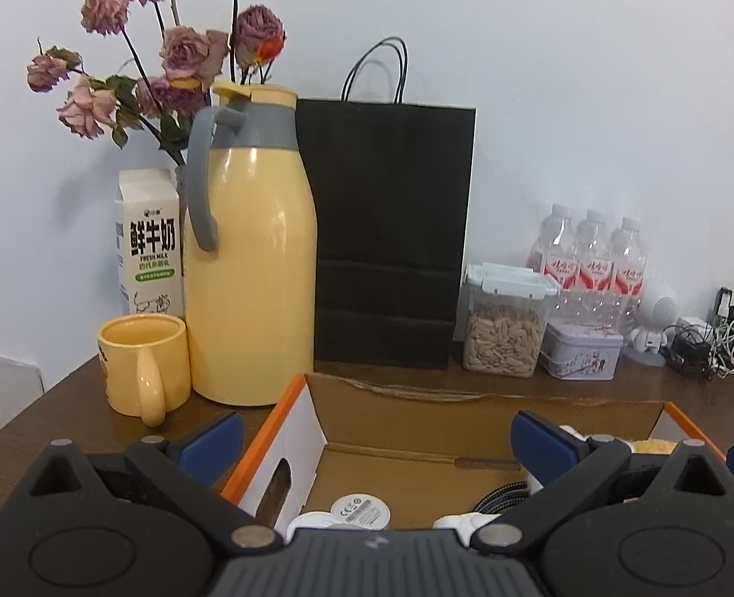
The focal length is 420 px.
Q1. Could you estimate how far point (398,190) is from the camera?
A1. 49.7 centimetres

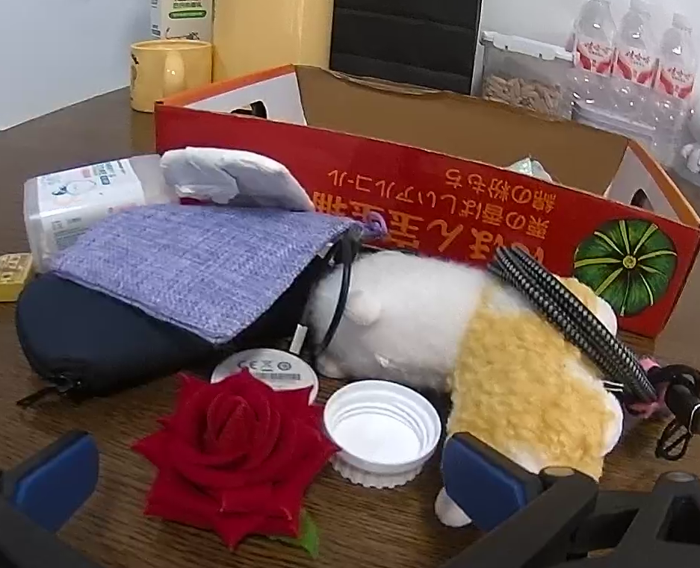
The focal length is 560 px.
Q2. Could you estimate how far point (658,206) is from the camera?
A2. 33.3 centimetres

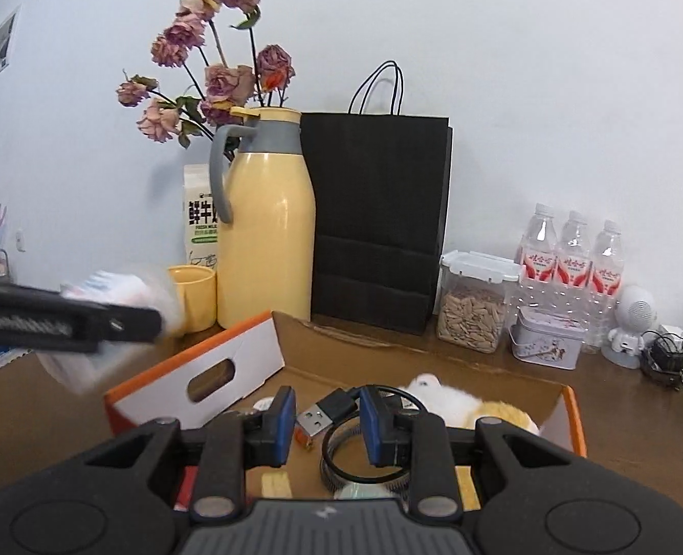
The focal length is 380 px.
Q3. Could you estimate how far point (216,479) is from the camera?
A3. 6.1 centimetres

